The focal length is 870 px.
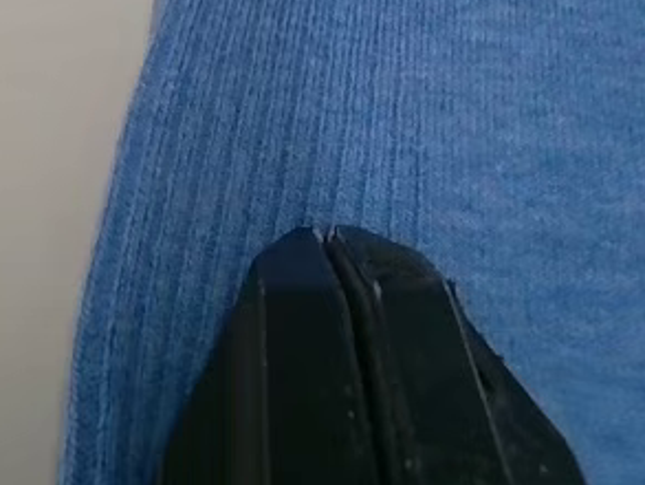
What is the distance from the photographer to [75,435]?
8.6 cm

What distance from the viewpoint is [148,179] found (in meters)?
0.095

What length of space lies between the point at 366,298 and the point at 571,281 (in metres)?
0.032

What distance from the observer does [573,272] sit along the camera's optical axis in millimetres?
97

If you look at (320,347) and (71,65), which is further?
(71,65)

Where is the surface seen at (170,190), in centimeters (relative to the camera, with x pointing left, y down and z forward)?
(1.7, -0.6, 9.5)

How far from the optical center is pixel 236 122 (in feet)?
0.328

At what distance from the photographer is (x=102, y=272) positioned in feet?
0.303

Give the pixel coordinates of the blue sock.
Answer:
[469,87]

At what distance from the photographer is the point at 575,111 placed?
4.18 inches

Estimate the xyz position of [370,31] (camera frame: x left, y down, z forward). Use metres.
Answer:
(-0.006, -0.027, 0.109)

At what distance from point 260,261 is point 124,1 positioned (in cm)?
5.4

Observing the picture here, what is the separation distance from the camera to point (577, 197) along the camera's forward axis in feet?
0.331

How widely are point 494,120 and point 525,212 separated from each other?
0.49 inches

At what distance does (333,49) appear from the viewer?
0.107 metres

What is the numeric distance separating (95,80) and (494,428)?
7.3 cm

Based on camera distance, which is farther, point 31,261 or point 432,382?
point 31,261

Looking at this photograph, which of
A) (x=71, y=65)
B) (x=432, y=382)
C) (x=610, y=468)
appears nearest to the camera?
(x=432, y=382)
